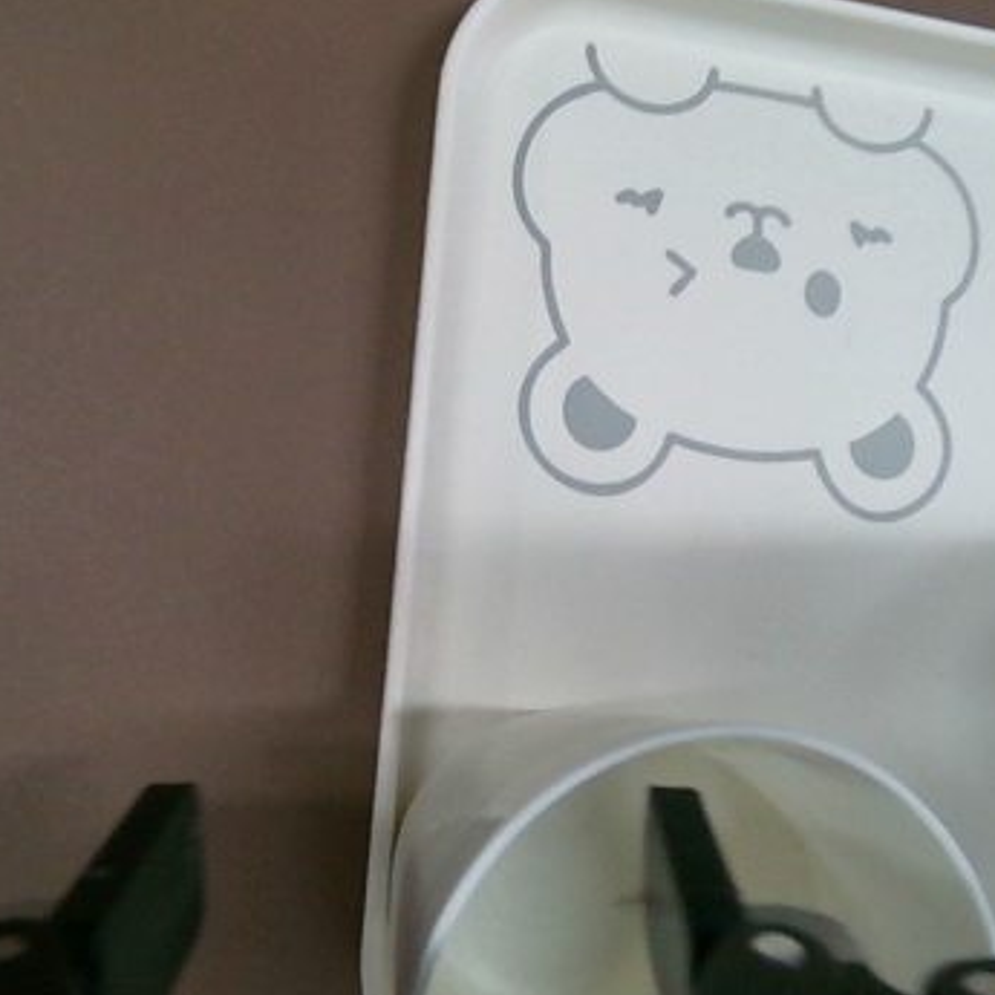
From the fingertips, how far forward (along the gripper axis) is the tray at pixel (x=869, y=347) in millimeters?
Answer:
77
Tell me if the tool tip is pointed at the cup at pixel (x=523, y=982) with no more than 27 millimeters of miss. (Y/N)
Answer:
N.
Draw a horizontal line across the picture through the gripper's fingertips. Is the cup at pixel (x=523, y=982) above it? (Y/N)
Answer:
N.
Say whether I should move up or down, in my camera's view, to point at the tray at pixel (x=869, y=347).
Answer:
up
